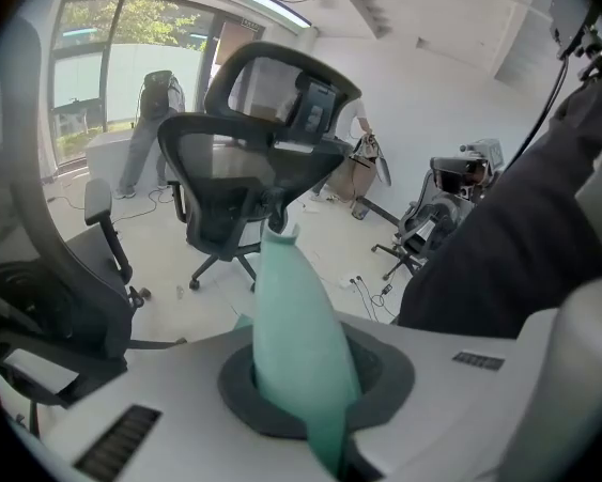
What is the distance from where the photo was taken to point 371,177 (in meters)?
2.923

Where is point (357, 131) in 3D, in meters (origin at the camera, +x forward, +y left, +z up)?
(3.101, -1.274, 2.506)

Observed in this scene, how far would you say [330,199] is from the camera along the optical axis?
124.75 inches

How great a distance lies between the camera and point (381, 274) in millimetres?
1968

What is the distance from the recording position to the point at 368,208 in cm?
312.5

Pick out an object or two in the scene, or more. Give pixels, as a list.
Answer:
- green handle (295,341)

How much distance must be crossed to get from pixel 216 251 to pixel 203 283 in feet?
2.097

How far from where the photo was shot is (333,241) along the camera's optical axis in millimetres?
2237

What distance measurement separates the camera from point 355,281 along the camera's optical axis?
5.838 ft

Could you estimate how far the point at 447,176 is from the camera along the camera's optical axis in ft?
0.876

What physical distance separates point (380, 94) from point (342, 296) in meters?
4.043

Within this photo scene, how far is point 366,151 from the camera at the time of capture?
102.60 inches

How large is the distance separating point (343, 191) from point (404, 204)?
4.530 ft

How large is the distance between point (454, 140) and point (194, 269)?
4537 mm

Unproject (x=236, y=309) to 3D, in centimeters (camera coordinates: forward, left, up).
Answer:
(126.1, 52.9, -56.5)

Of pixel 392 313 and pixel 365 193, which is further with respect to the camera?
pixel 365 193

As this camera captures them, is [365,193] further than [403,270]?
Yes

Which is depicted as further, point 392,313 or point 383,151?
point 383,151
